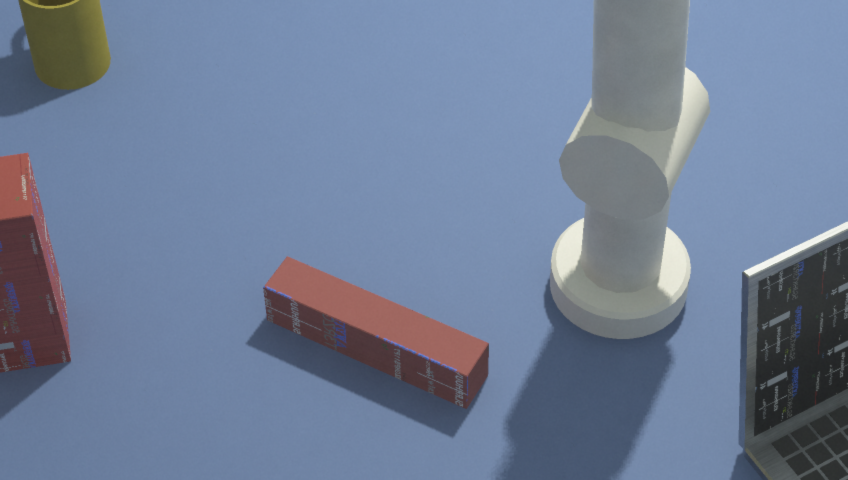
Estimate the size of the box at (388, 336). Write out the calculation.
Real span ≈ 19.7 cm
Edges: (267, 282), (485, 379)
Span in the image = √((485 - 267)² + (379 - 282)²) = 239 px
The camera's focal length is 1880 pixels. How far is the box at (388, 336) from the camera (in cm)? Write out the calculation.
Depth = focal length × real span / span in the image = 1880 × 19.7 / 239 = 155.0 cm
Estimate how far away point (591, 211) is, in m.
1.511
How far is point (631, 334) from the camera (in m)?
1.567
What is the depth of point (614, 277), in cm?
154.9
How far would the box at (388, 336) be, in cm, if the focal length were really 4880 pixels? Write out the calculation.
Depth = focal length × real span / span in the image = 4880 × 19.7 / 239 = 402.2 cm
